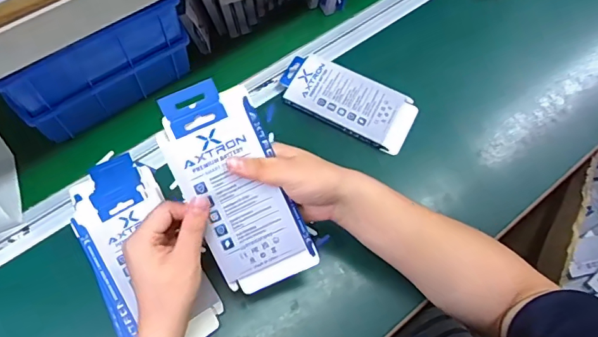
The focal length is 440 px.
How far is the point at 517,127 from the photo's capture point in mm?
554

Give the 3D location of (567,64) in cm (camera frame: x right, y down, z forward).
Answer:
(38.1, -14.8, 62.8)

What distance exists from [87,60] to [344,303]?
0.36m

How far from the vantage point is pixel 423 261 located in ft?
1.37

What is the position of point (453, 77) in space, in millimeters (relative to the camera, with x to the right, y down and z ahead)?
(248, -146, 713)

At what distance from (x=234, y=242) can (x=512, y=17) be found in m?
0.55

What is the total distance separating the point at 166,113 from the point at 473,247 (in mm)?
303

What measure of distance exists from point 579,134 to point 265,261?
449mm

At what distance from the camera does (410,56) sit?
711 mm

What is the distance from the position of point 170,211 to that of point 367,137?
0.831ft

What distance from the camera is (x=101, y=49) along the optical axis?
1.478ft

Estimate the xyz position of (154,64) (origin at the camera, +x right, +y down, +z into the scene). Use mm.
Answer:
(-167, -120, 510)

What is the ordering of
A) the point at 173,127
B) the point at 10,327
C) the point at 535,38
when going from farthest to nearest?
the point at 535,38
the point at 10,327
the point at 173,127

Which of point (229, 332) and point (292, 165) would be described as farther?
point (229, 332)

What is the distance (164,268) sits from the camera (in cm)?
36.5

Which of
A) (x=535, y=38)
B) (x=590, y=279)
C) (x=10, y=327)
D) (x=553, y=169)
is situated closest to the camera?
(x=10, y=327)

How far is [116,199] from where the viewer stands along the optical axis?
1.551ft

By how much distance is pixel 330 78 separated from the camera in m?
0.55

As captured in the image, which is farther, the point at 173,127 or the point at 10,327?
the point at 10,327

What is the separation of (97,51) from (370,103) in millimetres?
309

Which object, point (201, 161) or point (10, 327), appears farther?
point (10, 327)

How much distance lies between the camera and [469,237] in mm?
424

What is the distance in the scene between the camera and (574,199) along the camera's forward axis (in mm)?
598
